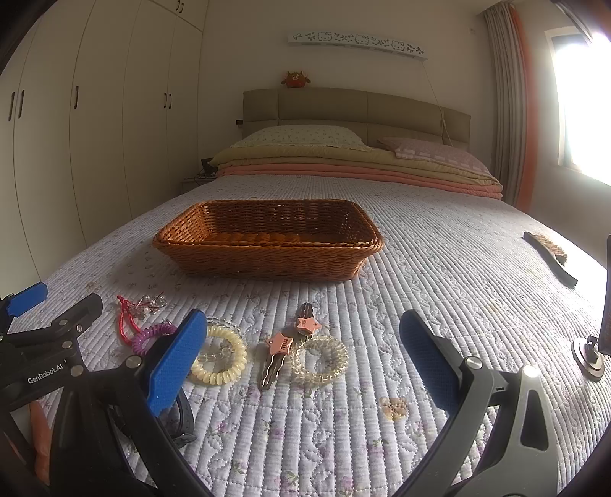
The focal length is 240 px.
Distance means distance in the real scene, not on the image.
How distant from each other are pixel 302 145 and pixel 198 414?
1.21 metres

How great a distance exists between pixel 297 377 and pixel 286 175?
3.685ft

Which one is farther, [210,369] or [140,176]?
[140,176]

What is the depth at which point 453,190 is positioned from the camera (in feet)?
3.72

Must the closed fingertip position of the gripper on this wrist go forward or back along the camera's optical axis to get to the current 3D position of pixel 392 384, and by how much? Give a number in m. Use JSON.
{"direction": "forward", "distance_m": 0.029}

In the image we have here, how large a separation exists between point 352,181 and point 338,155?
0.595 feet

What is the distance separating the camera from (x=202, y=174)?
1821 millimetres

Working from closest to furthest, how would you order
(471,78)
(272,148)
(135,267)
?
(135,267) < (272,148) < (471,78)

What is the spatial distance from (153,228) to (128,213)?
1041 mm

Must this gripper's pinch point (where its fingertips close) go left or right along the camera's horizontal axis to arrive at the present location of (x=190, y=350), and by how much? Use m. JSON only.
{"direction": "left", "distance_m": 0.050}

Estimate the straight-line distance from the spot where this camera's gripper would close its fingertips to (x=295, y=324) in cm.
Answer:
10.0

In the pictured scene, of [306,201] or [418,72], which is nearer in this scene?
[306,201]

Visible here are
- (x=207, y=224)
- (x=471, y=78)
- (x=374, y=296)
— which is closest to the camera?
(x=374, y=296)

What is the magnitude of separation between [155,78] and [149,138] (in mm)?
468

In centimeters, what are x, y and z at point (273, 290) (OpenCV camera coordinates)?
(-3.7, 5.1, 27.7)

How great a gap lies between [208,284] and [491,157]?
100.52 inches

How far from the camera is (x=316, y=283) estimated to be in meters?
0.30

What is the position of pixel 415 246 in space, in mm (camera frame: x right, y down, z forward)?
(205, -3, 404)

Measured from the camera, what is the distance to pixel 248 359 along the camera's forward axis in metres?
0.18

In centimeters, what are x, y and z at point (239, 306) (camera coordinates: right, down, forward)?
(-7.2, 6.4, 24.8)

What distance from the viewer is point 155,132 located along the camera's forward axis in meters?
1.27

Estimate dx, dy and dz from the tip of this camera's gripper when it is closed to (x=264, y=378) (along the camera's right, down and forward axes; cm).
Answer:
(-3.3, 6.7, 3.7)

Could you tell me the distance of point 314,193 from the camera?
2.561 ft

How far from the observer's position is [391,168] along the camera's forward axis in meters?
1.14

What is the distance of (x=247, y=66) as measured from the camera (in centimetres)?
154.0

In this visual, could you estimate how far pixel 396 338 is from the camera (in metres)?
0.21

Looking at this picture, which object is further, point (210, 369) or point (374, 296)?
point (374, 296)
